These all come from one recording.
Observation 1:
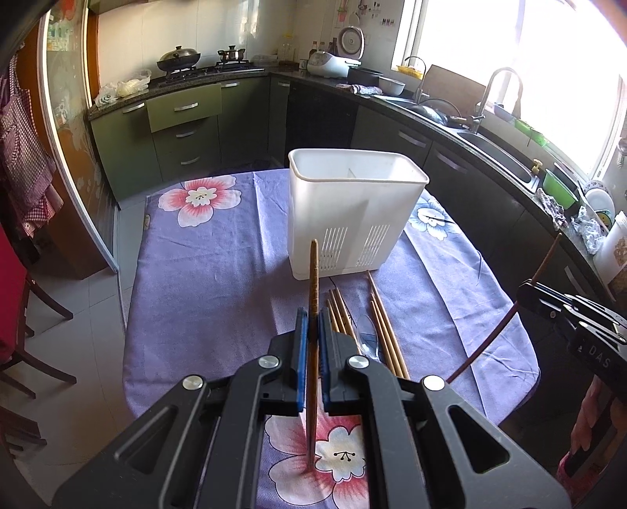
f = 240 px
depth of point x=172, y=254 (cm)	32
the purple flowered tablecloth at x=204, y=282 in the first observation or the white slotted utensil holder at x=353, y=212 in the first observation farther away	purple flowered tablecloth
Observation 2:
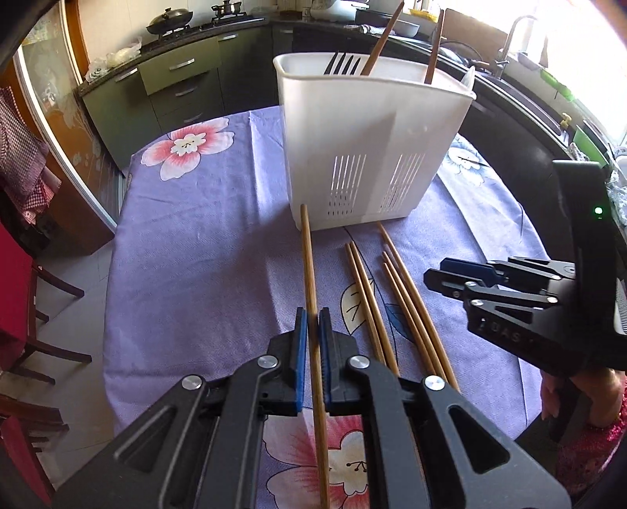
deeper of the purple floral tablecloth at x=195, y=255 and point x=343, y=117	purple floral tablecloth at x=195, y=255
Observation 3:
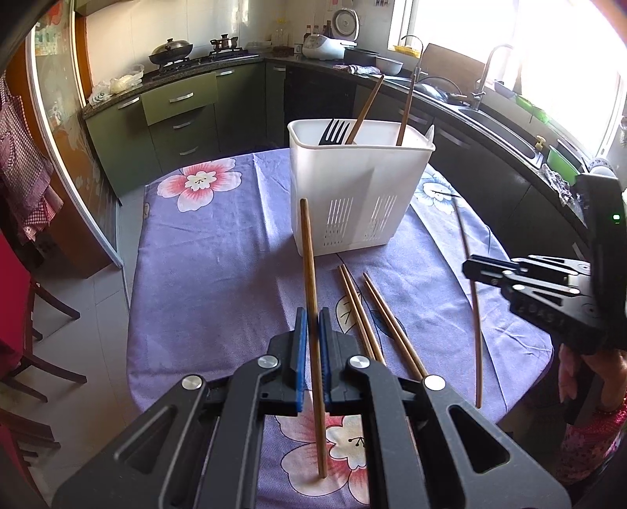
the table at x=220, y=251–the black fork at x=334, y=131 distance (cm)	21
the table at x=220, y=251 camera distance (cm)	30
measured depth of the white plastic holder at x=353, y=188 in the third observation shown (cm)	23
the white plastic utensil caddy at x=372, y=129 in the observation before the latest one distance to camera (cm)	14
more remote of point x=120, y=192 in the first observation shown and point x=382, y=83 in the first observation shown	point x=120, y=192 in the first observation shown
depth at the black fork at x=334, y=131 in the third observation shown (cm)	23
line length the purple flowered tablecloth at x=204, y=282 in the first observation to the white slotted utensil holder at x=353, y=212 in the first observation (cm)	21
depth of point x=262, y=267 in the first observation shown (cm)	32
